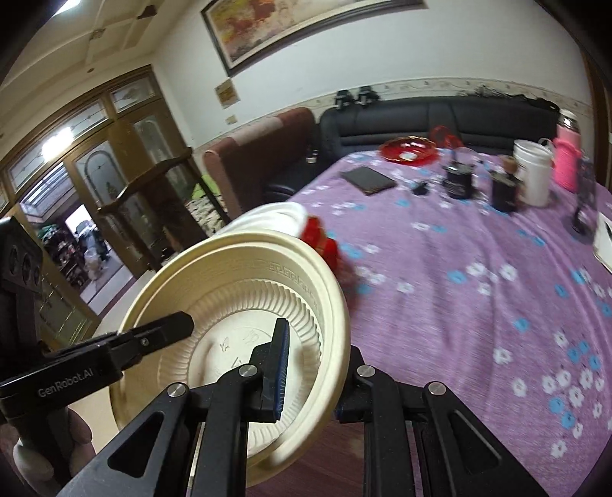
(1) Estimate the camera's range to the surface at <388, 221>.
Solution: 0.365 meters
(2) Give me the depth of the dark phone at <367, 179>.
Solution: 0.498 meters
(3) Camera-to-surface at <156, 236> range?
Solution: 2.757 meters
